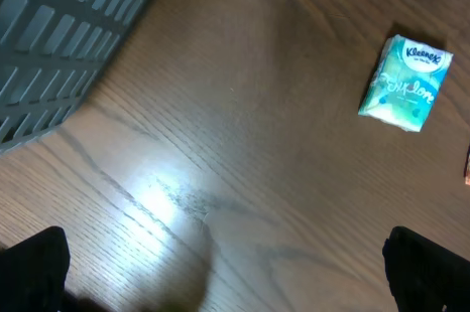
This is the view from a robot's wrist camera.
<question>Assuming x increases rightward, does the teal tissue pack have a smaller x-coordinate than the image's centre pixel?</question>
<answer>No.</answer>
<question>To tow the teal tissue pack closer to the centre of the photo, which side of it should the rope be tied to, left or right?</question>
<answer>Left.</answer>
